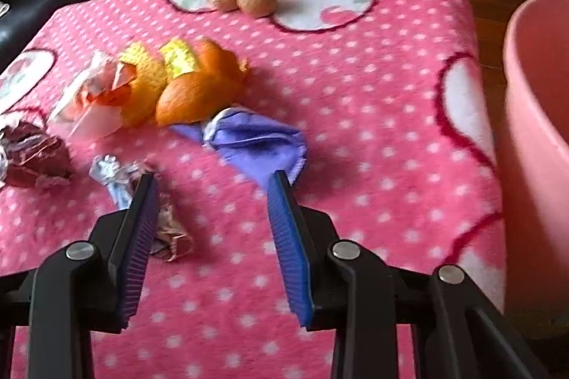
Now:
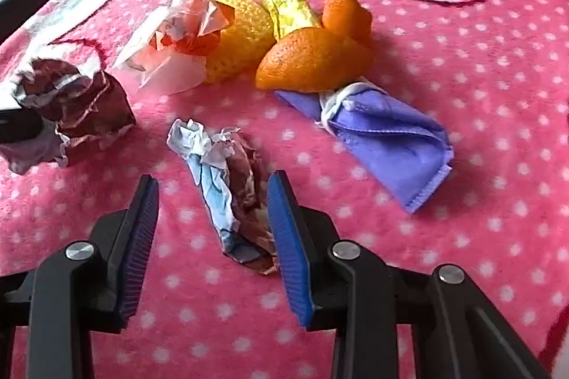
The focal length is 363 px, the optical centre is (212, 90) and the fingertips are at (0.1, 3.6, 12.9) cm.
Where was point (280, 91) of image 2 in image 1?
[173, 125]
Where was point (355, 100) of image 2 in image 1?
[222, 121]
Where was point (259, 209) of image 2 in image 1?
[160, 215]
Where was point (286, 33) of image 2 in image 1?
[172, 80]
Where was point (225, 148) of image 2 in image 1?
[128, 170]
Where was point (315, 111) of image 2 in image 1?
[199, 136]
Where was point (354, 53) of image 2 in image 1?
[222, 86]
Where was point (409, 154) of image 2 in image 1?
[271, 155]
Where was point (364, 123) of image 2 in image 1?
[232, 137]
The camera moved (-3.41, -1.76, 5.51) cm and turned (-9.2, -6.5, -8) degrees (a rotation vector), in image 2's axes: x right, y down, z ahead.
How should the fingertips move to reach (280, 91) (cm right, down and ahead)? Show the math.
Match in image 1: (173, 125)
Lens distortion: small
Without the rotation = (173, 125) rotated by (9.2, 6.5, 8) degrees = (214, 64)
Shift in x = 214 - 280 = -66 px
Pixels from centre = 214 - 212 = 2 px
Depth = (focal length * move right - pixels from centre * move ahead) / shift = (363 * (-3.41) - 2 * 5.51) / (-66) = (-1237.83 - 11.02) / (-66) = -1248.85 / (-66) = 18.9 cm
Right of the camera = (x - centre x) * depth / focal length = (280 - 212) * 18.9 / 363 = 3.5 cm
Down from the camera = (y - centre y) * depth / focal length = (91 - 90) * 18.9 / 363 = 0.1 cm
From the fingertips = (right, down, depth) - fingertips = (3.5, 0.1, 18.9) - (0.1, 3.6, 12.9) = (3.4, -3.5, 6.0) cm
Between the fingers? no
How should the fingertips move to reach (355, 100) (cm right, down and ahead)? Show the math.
Match in image 1: (222, 121)
Lens distortion: too large to triangulate
Depth by eye: about 15.7 cm
Right of the camera: about 6.6 cm
Down from the camera: about 0.5 cm
From the fingertips = (right, down, depth) - fingertips = (6.6, 0.5, 15.7) - (0.1, 3.6, 12.9) = (6.5, -3.1, 2.8) cm
Between the fingers? no
